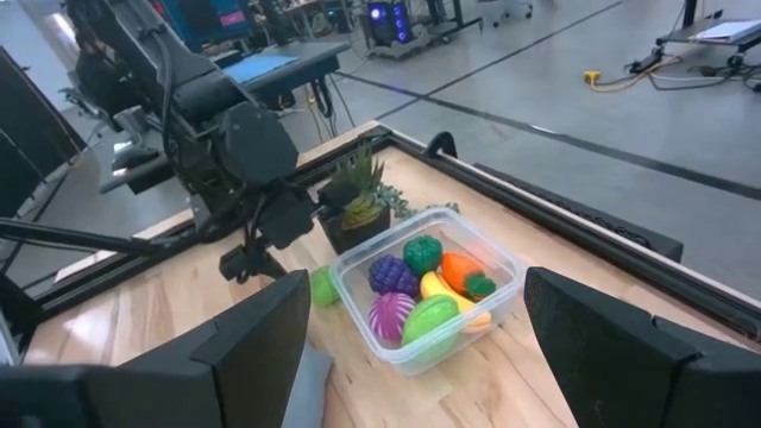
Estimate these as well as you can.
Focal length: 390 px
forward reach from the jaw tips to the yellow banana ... 0.281 m
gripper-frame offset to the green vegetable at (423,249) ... right: 0.038 m / down: 0.142 m / forward: 0.320 m
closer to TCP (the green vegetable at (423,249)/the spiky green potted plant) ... the green vegetable
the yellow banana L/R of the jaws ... right
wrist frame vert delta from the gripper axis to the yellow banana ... down: 0.169 m
